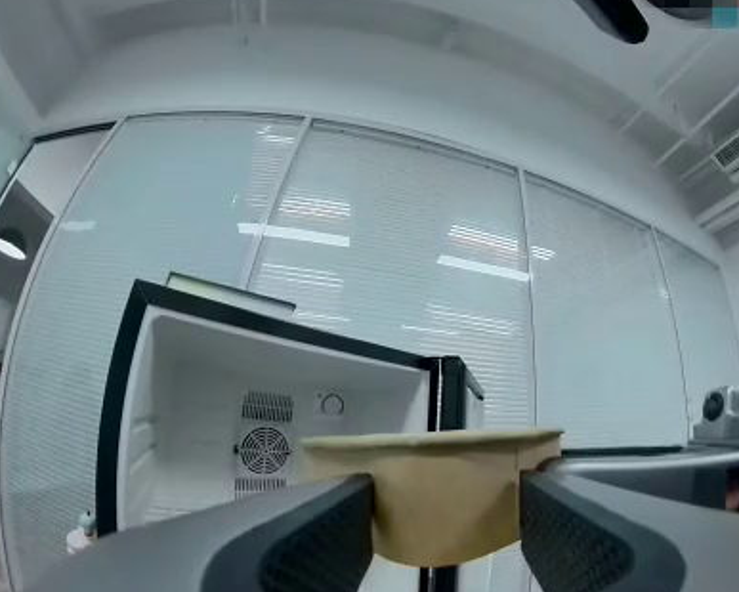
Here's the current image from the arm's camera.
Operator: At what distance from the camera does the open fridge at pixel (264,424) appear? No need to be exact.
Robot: 0.47 meters
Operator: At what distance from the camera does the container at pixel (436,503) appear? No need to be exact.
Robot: 0.07 meters
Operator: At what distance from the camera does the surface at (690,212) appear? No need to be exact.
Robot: 1.56 meters
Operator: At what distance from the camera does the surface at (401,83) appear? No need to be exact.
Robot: 1.52 meters
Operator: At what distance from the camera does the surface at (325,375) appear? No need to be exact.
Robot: 0.46 meters
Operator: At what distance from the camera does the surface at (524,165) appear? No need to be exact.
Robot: 1.36 meters
